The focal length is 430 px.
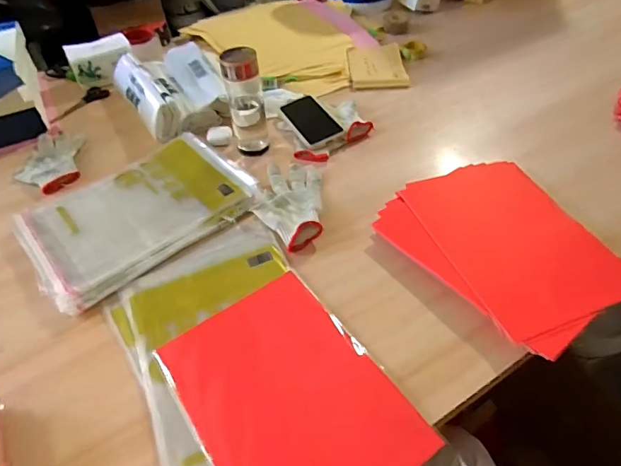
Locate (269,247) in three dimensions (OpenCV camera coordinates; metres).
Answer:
(-0.062, 0.022, 0.654)

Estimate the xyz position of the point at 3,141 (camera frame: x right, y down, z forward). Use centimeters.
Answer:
(-62.0, -18.6, 87.9)

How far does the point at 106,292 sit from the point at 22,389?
14.6 cm

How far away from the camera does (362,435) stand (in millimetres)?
519

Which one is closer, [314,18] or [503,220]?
[503,220]

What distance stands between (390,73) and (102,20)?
1.953 meters

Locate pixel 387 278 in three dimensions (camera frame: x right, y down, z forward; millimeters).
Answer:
(110, 65, 619)

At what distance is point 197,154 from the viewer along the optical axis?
79.8 centimetres

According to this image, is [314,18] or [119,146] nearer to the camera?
[119,146]

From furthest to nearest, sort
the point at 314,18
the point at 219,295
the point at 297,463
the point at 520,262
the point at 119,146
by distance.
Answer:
1. the point at 314,18
2. the point at 119,146
3. the point at 520,262
4. the point at 219,295
5. the point at 297,463

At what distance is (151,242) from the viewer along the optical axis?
675 mm

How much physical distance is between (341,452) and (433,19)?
1.194 metres

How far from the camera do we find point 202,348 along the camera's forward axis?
567 mm

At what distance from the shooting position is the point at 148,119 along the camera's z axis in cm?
85.3

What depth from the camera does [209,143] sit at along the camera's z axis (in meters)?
0.849

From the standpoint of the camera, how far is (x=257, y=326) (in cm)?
58.2

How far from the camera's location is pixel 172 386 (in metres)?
0.520

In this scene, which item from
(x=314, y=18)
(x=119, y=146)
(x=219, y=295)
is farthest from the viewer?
(x=314, y=18)

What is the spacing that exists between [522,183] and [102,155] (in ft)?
2.518

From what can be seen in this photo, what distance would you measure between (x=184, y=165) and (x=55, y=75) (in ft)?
1.999

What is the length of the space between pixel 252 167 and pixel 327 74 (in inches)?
14.63

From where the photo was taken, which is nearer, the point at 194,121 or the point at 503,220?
the point at 503,220

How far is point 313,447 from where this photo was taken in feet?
1.742
